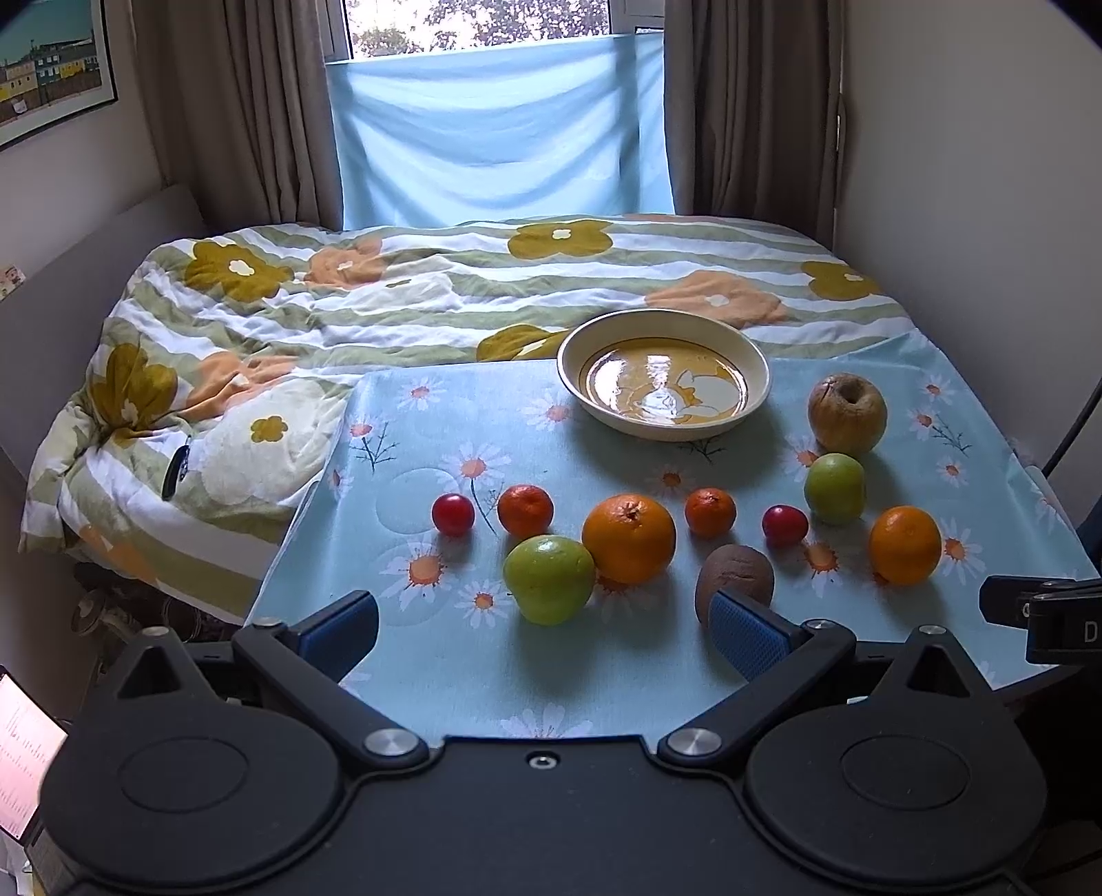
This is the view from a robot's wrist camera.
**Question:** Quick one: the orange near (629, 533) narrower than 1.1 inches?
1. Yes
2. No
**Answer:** 2

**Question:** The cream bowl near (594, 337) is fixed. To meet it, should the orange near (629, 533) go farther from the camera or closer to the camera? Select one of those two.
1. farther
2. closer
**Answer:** 1

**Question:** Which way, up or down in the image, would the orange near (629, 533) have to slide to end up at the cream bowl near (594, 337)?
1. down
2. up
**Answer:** 2

